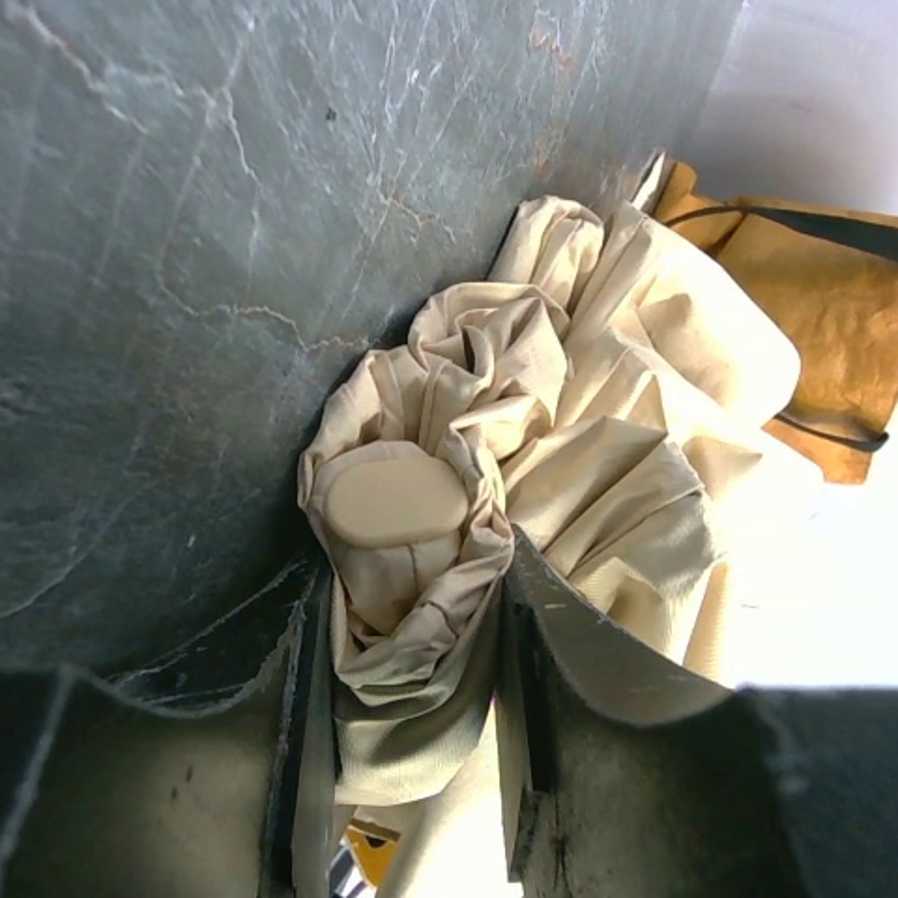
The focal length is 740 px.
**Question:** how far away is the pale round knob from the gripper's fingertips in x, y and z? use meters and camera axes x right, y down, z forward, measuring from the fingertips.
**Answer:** [-0.005, -0.011, -0.034]

